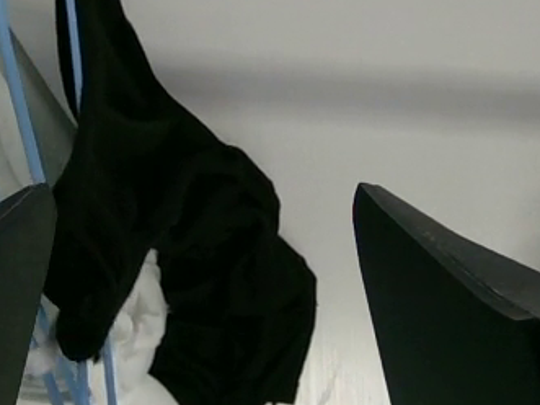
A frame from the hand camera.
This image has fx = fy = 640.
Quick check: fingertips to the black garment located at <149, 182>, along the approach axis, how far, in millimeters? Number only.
151
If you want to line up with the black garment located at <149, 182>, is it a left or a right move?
left
